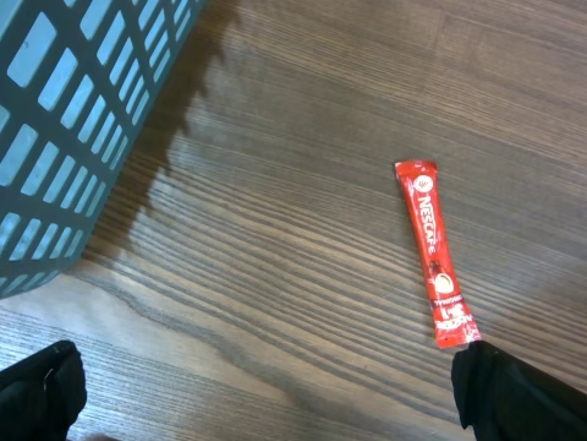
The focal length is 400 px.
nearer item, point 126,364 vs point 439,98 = point 126,364
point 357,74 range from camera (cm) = 35.3
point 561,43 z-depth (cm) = 37.8
